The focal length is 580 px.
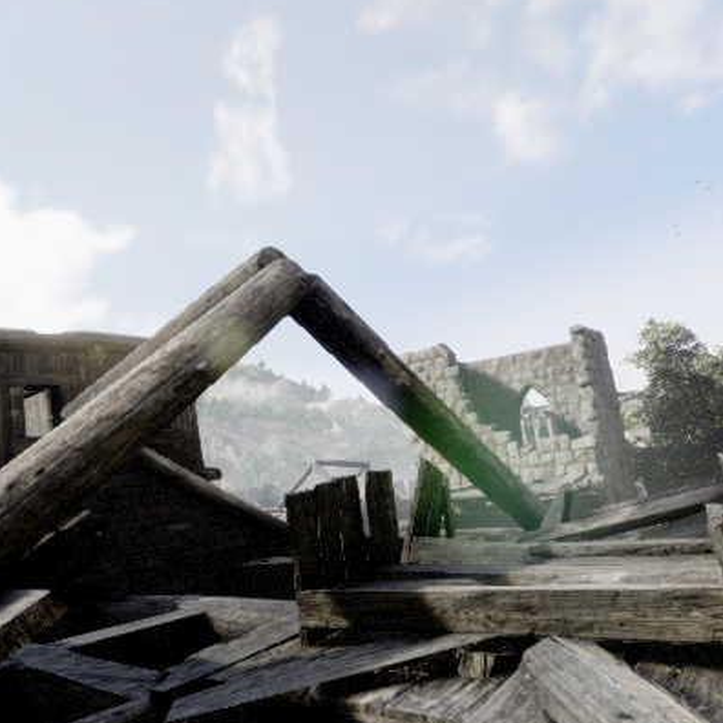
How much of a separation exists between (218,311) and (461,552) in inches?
103

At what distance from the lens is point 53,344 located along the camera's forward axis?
411 inches

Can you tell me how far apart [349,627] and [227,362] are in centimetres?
190

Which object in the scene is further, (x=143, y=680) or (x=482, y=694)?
(x=143, y=680)

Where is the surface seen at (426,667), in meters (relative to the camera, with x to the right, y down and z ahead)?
(0.29, 1.42, 2.75)

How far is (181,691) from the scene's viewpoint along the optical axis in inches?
118

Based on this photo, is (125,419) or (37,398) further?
(37,398)

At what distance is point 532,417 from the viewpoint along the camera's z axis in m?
38.9

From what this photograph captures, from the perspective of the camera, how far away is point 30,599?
7.65 ft

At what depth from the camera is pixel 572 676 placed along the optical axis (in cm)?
216

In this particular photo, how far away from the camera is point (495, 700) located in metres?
2.36

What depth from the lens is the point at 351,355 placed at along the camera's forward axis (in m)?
5.55

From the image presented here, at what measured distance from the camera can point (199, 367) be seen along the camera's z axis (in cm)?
385

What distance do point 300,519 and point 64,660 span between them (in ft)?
7.71

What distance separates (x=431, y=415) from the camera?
20.2ft

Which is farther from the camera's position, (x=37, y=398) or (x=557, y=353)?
(x=557, y=353)

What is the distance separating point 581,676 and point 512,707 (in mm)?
338

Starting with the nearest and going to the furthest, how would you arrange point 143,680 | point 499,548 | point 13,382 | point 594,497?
point 143,680 < point 499,548 < point 13,382 < point 594,497

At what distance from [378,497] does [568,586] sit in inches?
66.2

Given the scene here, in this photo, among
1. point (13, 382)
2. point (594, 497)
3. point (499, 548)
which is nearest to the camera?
point (499, 548)

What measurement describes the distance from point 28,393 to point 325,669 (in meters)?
12.8

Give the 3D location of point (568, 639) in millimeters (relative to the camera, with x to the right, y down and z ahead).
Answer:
(861, 1187, 2599)

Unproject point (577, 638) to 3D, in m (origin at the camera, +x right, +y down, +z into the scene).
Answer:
(0.93, 1.22, 2.69)
